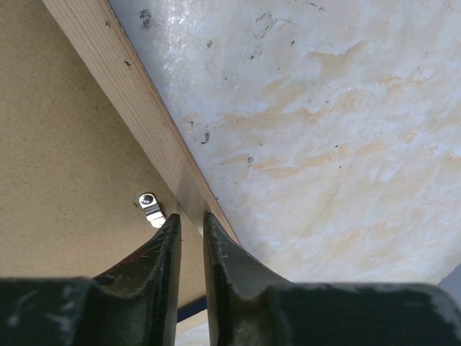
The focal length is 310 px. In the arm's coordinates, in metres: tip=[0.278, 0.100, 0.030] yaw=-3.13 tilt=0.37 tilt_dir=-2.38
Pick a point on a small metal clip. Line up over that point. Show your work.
Small metal clip: pixel (148, 201)
Spot straight below the gripper: (191, 217)
Error right in the image ≈ -0.019 m
Error up in the image ≈ 0.007 m
Image right, in the arm's axes = (cos(yaw), sin(yaw)) = (cos(-3.13), sin(-3.13)) = (-1.000, -0.012)
Image up, in the arm's axes = (-sin(yaw), cos(yaw)) = (0.012, -1.000)
Move = error right × image right + error up × image up = -0.019 × (-1.000, -0.012) + 0.007 × (0.012, -1.000) = (0.019, -0.007) m
New position = tip + move = (0.278, 0.100) + (0.019, -0.007) = (0.297, 0.093) m
Length of the move = √(0.019² + (-0.007)²) = 0.02025 m
Lined up before the move (within 0.02 m)? 0.02025 ≥ 0.02, so no
